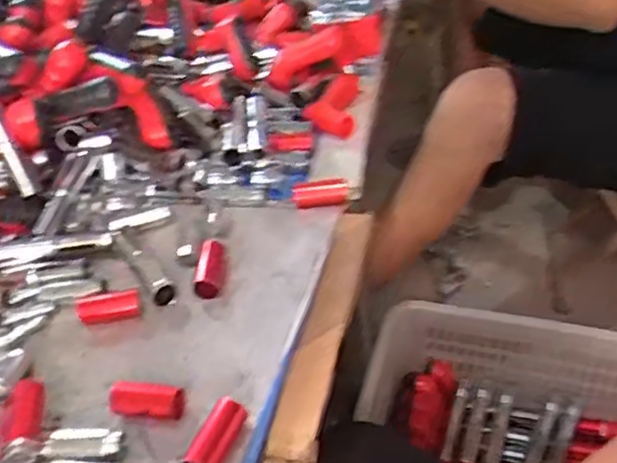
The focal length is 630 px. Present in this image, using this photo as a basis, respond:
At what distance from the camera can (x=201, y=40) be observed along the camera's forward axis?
95.4 cm

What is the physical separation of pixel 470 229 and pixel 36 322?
1.070 m

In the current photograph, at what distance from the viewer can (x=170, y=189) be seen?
2.514ft

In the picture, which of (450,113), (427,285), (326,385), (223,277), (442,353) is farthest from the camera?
(427,285)

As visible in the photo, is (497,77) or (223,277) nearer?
(223,277)

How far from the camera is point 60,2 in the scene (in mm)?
873

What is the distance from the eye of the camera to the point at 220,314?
63.0cm

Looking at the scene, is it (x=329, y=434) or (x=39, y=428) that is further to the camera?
(x=329, y=434)

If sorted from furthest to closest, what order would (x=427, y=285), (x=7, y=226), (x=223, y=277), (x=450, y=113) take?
1. (x=427, y=285)
2. (x=450, y=113)
3. (x=7, y=226)
4. (x=223, y=277)

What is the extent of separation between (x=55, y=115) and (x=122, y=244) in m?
0.191

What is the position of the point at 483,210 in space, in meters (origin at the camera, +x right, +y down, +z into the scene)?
(0.427, -0.051, 1.530)

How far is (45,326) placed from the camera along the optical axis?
649mm

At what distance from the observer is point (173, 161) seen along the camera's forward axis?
0.774 metres

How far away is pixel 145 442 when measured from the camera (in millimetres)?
537

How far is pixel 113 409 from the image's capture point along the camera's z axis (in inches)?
21.99

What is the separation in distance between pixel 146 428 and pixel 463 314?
1.827 feet

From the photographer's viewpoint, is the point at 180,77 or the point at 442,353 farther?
the point at 442,353

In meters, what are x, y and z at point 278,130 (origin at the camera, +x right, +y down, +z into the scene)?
(-0.040, -0.132, 0.821)

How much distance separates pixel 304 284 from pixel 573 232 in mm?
939

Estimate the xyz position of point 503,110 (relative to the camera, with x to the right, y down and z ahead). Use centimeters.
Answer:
(26.6, -16.5, 85.7)

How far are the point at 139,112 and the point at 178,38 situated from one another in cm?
20.9

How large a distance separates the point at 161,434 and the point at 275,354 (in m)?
0.122

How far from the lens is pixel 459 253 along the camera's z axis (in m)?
1.477
